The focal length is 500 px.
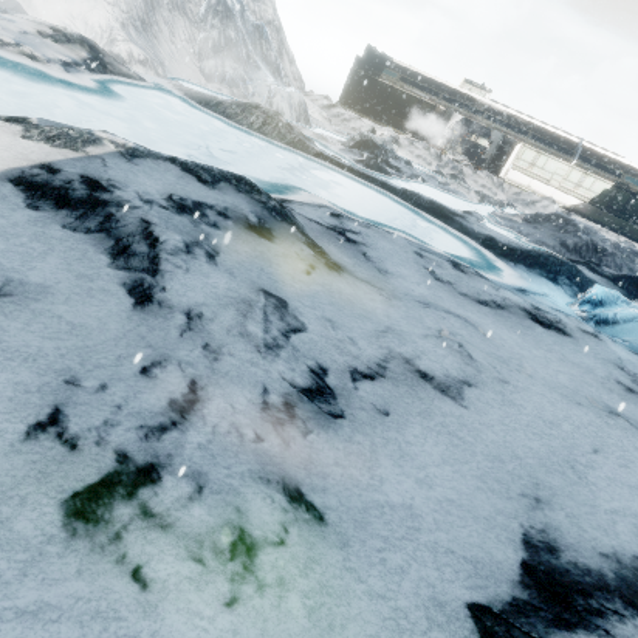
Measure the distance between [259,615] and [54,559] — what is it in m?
1.15

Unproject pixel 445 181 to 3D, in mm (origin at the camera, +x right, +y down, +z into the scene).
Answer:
(6928, -7586, 28365)

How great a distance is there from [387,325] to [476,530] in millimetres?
3321

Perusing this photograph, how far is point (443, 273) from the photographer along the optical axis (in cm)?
1090

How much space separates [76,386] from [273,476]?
1.66m

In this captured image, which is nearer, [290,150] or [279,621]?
[279,621]

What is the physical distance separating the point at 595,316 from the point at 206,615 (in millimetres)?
12723

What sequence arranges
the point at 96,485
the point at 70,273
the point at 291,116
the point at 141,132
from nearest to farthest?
the point at 96,485 < the point at 70,273 < the point at 141,132 < the point at 291,116

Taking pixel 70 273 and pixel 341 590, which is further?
pixel 70 273

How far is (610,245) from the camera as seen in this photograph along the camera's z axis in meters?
23.8

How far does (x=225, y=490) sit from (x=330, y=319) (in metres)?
3.35

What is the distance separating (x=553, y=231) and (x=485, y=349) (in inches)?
758

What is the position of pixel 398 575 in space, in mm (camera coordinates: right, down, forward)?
(548, 1791, 3429)

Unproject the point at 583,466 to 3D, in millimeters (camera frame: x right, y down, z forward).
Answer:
(3085, 1748, 5957)

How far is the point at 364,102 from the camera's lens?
4012 cm

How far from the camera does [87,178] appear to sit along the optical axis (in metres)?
6.40

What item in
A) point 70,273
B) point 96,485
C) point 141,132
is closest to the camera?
point 96,485

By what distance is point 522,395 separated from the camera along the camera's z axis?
23.1ft

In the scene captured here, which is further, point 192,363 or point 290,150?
point 290,150

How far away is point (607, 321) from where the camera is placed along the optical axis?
12.8 meters

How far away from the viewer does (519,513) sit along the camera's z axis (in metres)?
4.68

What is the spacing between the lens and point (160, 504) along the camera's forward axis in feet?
9.89

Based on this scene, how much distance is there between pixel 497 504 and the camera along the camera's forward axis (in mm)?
4691
